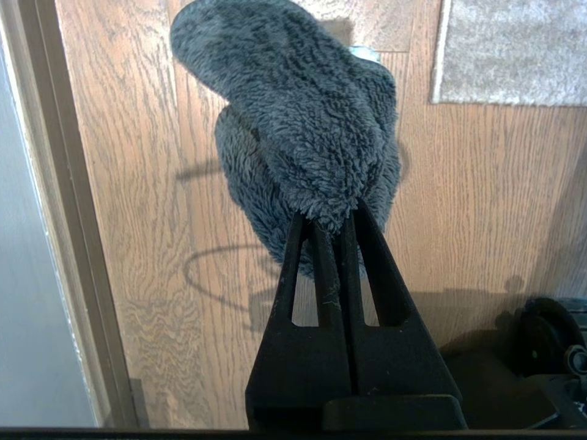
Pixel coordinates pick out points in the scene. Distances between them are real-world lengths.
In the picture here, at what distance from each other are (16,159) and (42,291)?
5.58 inches

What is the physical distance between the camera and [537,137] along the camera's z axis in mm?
460

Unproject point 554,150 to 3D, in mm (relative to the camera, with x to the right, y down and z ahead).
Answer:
(308, -82, 465)

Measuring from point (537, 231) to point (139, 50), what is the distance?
51.9 centimetres

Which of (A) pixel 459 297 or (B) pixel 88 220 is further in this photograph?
(A) pixel 459 297

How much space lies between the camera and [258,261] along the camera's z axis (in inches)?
20.75

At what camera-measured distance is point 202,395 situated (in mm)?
615

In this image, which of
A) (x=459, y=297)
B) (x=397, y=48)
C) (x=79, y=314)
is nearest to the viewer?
(x=397, y=48)

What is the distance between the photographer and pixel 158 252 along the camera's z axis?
520 mm

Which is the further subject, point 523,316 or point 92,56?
point 523,316

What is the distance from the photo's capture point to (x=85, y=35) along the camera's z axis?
419 millimetres

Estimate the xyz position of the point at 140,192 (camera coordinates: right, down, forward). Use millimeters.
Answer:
(-186, -33, 488)

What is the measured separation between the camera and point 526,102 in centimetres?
43.6

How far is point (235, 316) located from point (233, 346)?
0.176 ft

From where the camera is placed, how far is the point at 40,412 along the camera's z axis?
1.406ft

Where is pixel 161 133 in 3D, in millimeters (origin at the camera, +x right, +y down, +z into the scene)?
(-151, -99, 461)

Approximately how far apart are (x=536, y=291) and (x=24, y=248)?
2.043ft

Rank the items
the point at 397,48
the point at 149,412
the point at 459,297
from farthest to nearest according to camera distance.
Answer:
the point at 149,412, the point at 459,297, the point at 397,48

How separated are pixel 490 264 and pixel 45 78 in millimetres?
558

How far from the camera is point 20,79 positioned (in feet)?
1.224

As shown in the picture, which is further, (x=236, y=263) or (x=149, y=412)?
(x=149, y=412)

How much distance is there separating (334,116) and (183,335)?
1.728 feet

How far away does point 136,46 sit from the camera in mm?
425
